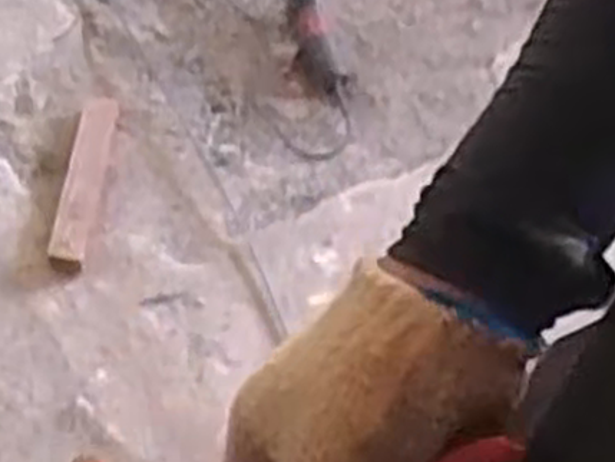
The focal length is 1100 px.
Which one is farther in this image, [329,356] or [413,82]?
[413,82]

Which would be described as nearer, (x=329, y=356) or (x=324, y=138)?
(x=329, y=356)

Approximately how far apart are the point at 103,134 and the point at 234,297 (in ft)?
1.37

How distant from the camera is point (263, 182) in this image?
1935mm

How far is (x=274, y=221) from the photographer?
1864 millimetres

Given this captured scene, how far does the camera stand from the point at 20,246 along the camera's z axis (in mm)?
1732

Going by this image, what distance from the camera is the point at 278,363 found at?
38.8 cm

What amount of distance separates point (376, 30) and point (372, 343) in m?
1.92

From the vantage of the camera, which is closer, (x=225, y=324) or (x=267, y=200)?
(x=225, y=324)

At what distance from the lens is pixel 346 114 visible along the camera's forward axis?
2063mm

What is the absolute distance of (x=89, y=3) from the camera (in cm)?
213.7

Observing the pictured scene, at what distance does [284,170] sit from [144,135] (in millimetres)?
262

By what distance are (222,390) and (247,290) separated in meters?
0.18

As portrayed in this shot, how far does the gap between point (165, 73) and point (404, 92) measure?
1.506 feet

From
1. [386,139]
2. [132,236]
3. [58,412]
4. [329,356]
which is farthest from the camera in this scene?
[386,139]

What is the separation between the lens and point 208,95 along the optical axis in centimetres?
206.3

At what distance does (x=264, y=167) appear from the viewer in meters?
1.96

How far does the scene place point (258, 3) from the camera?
224.0 cm

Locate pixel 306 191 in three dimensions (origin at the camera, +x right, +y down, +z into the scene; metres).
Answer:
(-0.003, -0.069, 1.934)

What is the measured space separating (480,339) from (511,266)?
3.5 centimetres

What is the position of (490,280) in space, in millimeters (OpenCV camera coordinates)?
(63, 17, 385)

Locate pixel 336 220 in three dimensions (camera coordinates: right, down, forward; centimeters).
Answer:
(4.8, -1.9, 186.9)

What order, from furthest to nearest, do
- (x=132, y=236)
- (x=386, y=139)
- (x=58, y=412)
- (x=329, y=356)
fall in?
(x=386, y=139)
(x=132, y=236)
(x=58, y=412)
(x=329, y=356)
